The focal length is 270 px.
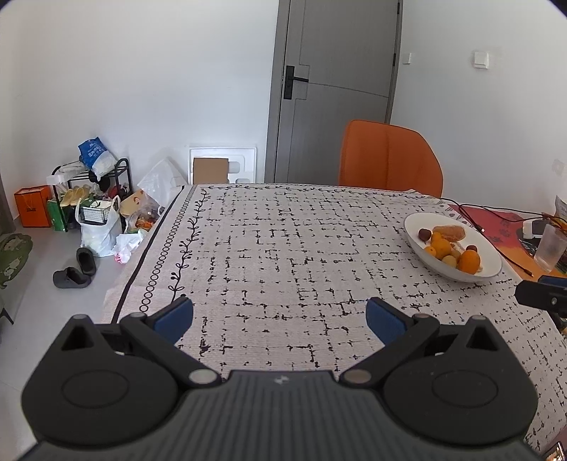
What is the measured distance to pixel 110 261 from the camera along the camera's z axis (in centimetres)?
141.7

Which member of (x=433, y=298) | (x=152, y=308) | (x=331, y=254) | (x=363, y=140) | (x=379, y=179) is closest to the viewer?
(x=152, y=308)

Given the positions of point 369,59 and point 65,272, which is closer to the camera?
point 65,272

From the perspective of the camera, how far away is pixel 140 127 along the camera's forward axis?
5.069 feet

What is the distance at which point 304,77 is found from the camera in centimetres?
151.5

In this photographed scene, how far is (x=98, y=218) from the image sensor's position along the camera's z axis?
53.87 inches

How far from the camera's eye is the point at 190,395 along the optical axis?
0.050 meters

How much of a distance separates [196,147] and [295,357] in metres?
1.718

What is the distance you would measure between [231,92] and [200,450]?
1813 mm

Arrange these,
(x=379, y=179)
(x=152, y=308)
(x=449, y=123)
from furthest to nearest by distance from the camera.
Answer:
(x=449, y=123)
(x=379, y=179)
(x=152, y=308)

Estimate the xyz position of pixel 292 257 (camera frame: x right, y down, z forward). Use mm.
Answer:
(16, 29, 376)

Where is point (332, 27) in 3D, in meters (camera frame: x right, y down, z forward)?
(0.347, -1.405, 1.330)

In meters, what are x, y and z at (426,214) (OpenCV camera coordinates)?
(0.296, -0.046, 0.477)

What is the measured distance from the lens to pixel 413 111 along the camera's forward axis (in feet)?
4.707

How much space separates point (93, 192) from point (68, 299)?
0.817m

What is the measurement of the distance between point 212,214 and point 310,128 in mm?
1459

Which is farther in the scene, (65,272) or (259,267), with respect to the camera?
(65,272)

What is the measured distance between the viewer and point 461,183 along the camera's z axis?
1.095 metres

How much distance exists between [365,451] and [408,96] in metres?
1.920

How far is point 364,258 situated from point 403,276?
0.067 meters

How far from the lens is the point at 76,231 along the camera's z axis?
5.326 feet

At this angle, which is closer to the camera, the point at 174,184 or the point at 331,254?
the point at 331,254

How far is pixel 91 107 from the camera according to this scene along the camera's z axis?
1.369 meters
